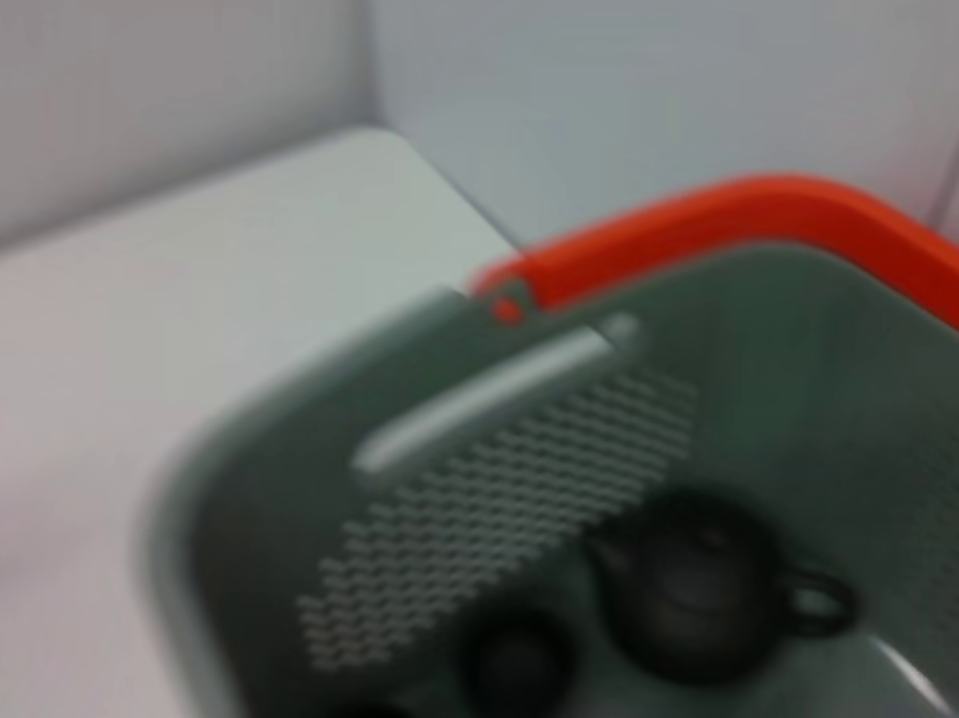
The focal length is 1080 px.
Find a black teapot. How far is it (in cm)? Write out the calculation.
Location: (702, 597)
Endpoints: (676, 492), (757, 667)
Span in the image = sqrt((757 - 676)**2 + (667 - 492)**2) = 193 px
True span ~ 7.4 cm
Depth = focal length * true span / span in the image = 1080 * 7.4 / 193 = 41.4 cm
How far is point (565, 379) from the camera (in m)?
0.382
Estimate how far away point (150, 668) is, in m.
0.435
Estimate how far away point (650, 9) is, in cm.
45.4
